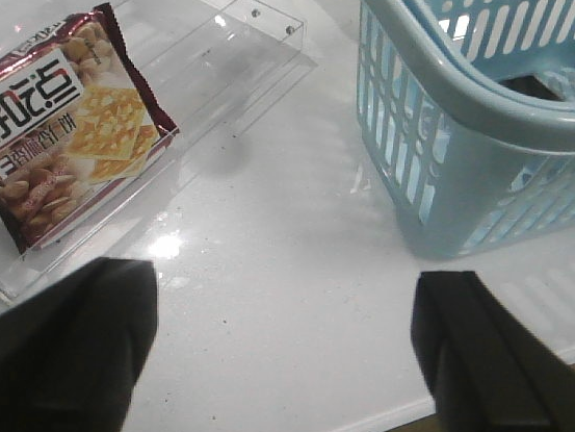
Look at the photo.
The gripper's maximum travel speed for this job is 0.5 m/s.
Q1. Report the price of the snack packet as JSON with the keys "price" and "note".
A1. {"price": null, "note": "The price can't be told from the photo."}

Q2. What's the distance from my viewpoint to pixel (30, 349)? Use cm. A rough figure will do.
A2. 8 cm

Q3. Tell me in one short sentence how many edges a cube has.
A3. A cube has twelve edges.

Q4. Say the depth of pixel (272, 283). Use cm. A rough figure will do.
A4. 37 cm

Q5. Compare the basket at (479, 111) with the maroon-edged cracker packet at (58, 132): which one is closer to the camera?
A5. the basket

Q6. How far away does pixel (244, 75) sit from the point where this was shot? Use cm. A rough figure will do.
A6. 49 cm

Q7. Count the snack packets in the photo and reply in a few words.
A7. One snack packet.

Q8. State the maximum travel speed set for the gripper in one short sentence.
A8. The gripper's maximum travel speed is 0.5 m/s.

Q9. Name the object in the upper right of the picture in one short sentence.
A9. It is a blue-grey plastic basket with slotted sides.

